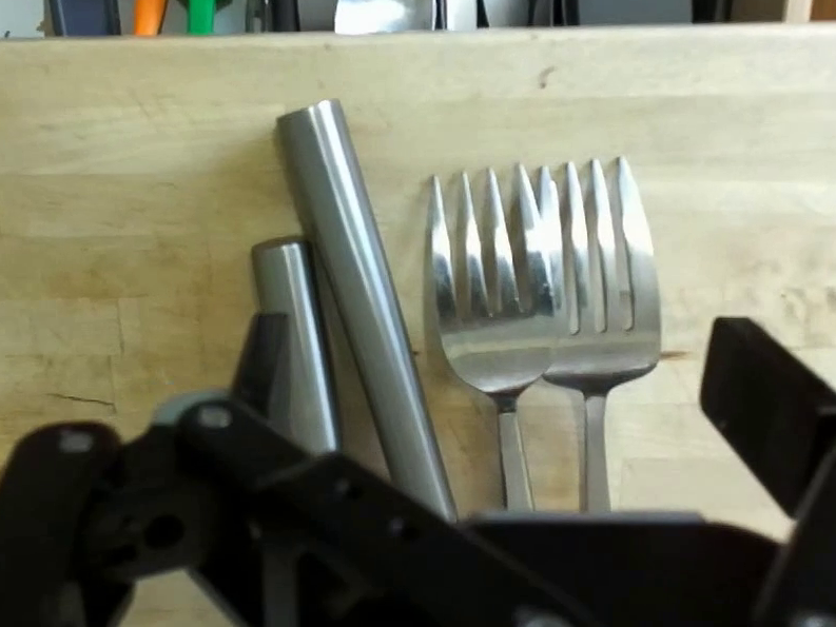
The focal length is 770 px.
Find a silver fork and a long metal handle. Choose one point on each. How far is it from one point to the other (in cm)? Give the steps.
Silver fork: pixel (490, 301), depth ≈ 26.8 cm
Long metal handle: pixel (322, 164), depth ≈ 24.9 cm
Difference in the image plane ≈ 7.3 cm
Depth difference = 26.8 - 24.9 = 1.9 cm
Total distance = √(difference in the image plane² + depth difference²) = √(7.3² + 1.9²) = 7.5 cm
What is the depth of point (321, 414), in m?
0.272
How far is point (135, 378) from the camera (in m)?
0.295
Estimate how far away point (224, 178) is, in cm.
27.1
